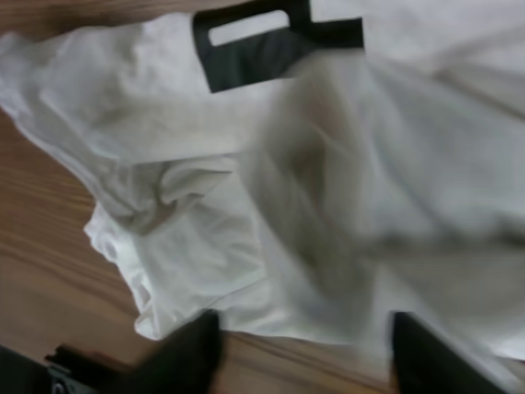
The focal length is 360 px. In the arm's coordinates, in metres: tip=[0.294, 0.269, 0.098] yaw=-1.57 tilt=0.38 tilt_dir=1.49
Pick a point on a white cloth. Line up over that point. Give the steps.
White cloth: pixel (98, 89)
Where the gripper would land: (376, 198)
Error right in the image: about -0.165 m
Error up in the image: about 0.046 m
Image right, in the arm's axes = (cos(yaw), sin(yaw)) = (cos(-1.57), sin(-1.57)) = (0.001, -1.000)
Image up, in the arm's axes = (-sin(yaw), cos(yaw)) = (1.000, 0.001)
Move = error right * image right + error up * image up = -0.165 * (0.001, -1.000) + 0.046 * (1.000, 0.001) = (0.046, 0.165) m
Goal = tip + move = (0.294, 0.269) + (0.046, 0.165) = (0.340, 0.434) m
Length of the move = sqrt(0.046^2 + 0.165^2) = 0.171 m
Lined up to begin with (within 0.02 m)? 0.171 >= 0.02, so no
